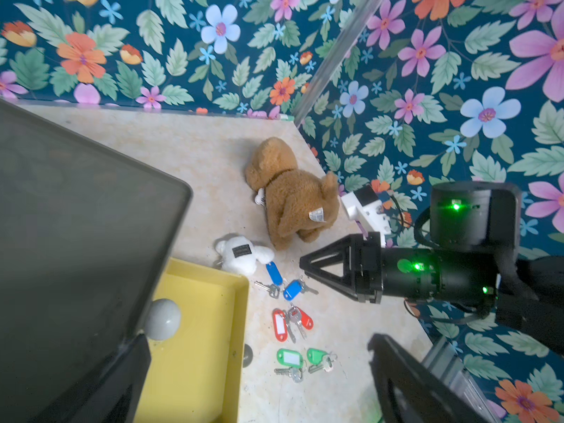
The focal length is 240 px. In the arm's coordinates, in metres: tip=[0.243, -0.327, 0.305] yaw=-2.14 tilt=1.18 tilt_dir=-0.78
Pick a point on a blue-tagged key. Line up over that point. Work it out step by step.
Blue-tagged key: at (273, 270)
Going straight down, the gripper lands at: (207, 370)
Error right in the image ≈ 0.161 m
Error up in the image ≈ 0.183 m
Image right, in the arm's axes = (cos(yaw), sin(yaw)) = (cos(-2.14), sin(-2.14)) = (-0.539, -0.842)
Image up, in the arm's axes = (-sin(yaw), cos(yaw)) = (0.842, -0.539)
Move = error right * image right + error up * image up = 0.161 * (-0.539, -0.842) + 0.183 * (0.842, -0.539) = (0.067, -0.234) m
New position = tip + move = (0.243, -0.327) + (0.067, -0.234) = (0.310, -0.561) m
Distance to move = sqrt(0.067^2 + (-0.234)^2) = 0.243 m
Already lined up (within 0.02 m)? 0.243 >= 0.02, so no
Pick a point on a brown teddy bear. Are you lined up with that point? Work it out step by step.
Brown teddy bear: at (301, 197)
Going straight down, the gripper lands at: (207, 370)
Error right in the image ≈ 0.156 m
Error up in the image ≈ 0.263 m
Image right, in the arm's axes = (cos(yaw), sin(yaw)) = (cos(-2.14), sin(-2.14)) = (-0.539, -0.842)
Image up, in the arm's axes = (-sin(yaw), cos(yaw)) = (0.842, -0.539)
Move = error right * image right + error up * image up = 0.156 * (-0.539, -0.842) + 0.263 * (0.842, -0.539) = (0.137, -0.273) m
New position = tip + move = (0.243, -0.327) + (0.137, -0.273) = (0.380, -0.600) m
Distance to move = sqrt(0.137^2 + (-0.273)^2) = 0.305 m
Lined up (within 0.02 m)? 0.305 >= 0.02, so no
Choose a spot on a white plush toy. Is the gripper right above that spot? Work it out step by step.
White plush toy: at (237, 250)
Going straight down, the gripper lands at: (207, 370)
Error right in the image ≈ 0.073 m
Error up in the image ≈ 0.185 m
Image right, in the arm's axes = (cos(yaw), sin(yaw)) = (cos(-2.14), sin(-2.14)) = (-0.539, -0.842)
Image up, in the arm's axes = (-sin(yaw), cos(yaw)) = (0.842, -0.539)
Move = error right * image right + error up * image up = 0.073 * (-0.539, -0.842) + 0.185 * (0.842, -0.539) = (0.116, -0.161) m
New position = tip + move = (0.243, -0.327) + (0.116, -0.161) = (0.359, -0.488) m
Distance to move = sqrt(0.116^2 + (-0.161)^2) = 0.198 m
Lined up (within 0.02 m)? 0.198 >= 0.02, so no
